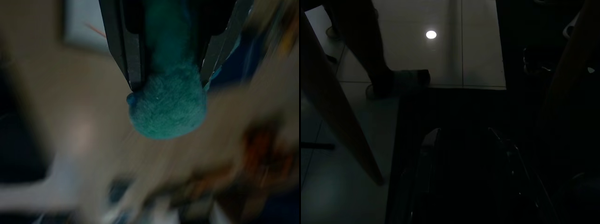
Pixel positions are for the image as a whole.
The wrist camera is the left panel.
I'd like the distance from the camera to the teal fuzzy pompom at (167, 108). In centimeters, please. 8.3 centimetres
distance from camera to pixel (141, 86)? In centimeters, please. 8.7 centimetres
Checking: how far is the teal fuzzy pompom at (167, 108) from pixel (124, 33)? In centimeters, please. 3.6 centimetres
From pixel (141, 86), how far is pixel (113, 21)? In centimeters, please. 3.1 centimetres
Distance of pixel (129, 33) from the lens? In centimeters, please. 6.5 centimetres
Report the depth value at pixel (198, 87). In centimeters, please. 8.2 centimetres
